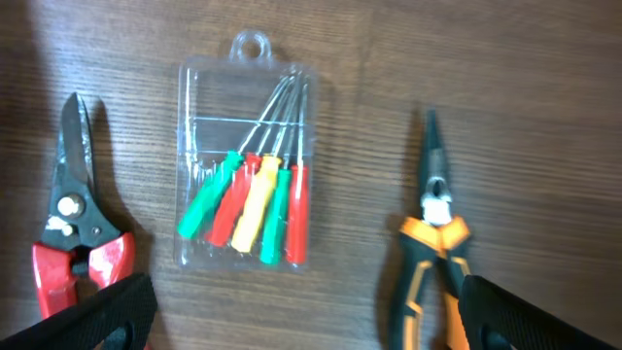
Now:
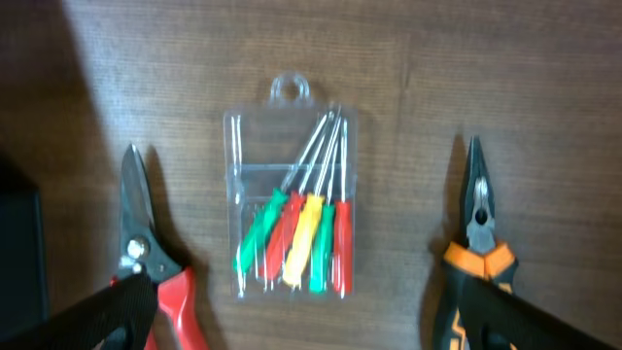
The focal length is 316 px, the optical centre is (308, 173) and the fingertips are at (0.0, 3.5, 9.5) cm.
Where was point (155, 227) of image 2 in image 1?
[95, 187]
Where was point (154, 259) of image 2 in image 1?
[88, 220]
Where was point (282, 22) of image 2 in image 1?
out of view
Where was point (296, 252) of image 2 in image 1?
[248, 217]
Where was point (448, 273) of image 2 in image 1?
[404, 245]
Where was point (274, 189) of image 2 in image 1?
[229, 149]
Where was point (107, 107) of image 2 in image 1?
[54, 55]
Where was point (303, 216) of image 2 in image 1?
[257, 179]
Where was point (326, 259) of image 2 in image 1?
[279, 227]
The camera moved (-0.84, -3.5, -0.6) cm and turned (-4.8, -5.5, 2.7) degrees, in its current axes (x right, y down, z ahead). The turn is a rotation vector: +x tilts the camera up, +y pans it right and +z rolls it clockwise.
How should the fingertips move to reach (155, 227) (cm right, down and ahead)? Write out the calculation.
In image 1: (95, 187)
Lens distortion: small
With the camera's turn undone = (95, 187) rotated by (4.8, 5.5, -2.7) degrees = (137, 169)
Parallax in y = 169 − 227 = -58 px
Pixels from centre = 169 − 173 = -4 px
Depth = (focal length × move down − pixels from centre × move ahead) / parallax = (316 × (-3.5) − (-4) × (-0.6)) / (-58) = (-1106 − 2.4) / (-58) = -1108.4 / (-58) = 19.1 cm
Right of the camera = (x − centre x) × depth / focal length = (155 − 308) × 19.1 / 316 = -9.2 cm
Down from the camera = (y − centre y) × depth / focal length = (227 − 173) × 19.1 / 316 = 3.3 cm
Offset = (right, down, depth) − fingertips = (-9.2, 3.3, 19.1) − (0.0, 3.5, 9.5) = (-9.2, -0.2, 9.6) cm
Between the fingers? no
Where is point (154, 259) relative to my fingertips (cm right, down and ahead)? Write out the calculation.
In image 1: (88, 220)
Lens distortion: small
With the camera's turn undone = (88, 220) rotated by (4.8, 5.5, -2.7) degrees = (134, 200)
Parallax in y = 200 − 259 = -59 px
Pixels from centre = 200 − 173 = 27 px
Depth = (focal length × move down − pixels from centre × move ahead) / parallax = (316 × (-3.5) − 27 × (-0.6)) / (-59) = (-1106 − (-16.2)) / (-59) = -1089.8 / (-59) = 18.5 cm
Right of the camera = (x − centre x) × depth / focal length = (154 − 308) × 18.5 / 316 = -9.0 cm
Down from the camera = (y − centre y) × depth / focal length = (259 − 173) × 18.5 / 316 = 5.0 cm
Offset = (right, down, depth) − fingertips = (-9.0, 5.0, 18.5) − (0.0, 3.5, 9.5) = (-9.0, 1.5, 9.0) cm
Between the fingers? no
